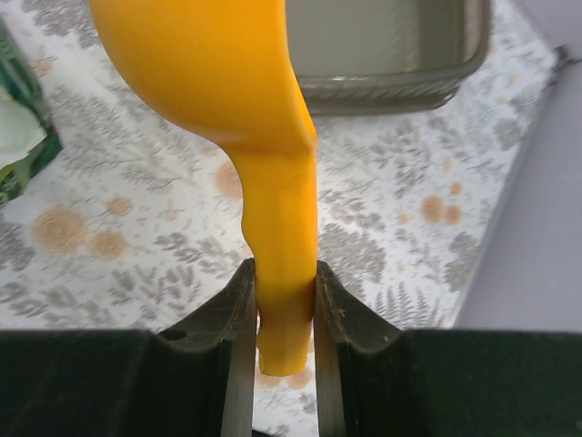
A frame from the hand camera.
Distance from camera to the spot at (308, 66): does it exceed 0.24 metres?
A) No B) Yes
B
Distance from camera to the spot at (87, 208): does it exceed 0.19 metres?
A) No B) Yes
B
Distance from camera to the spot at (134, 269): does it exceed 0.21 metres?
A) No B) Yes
B
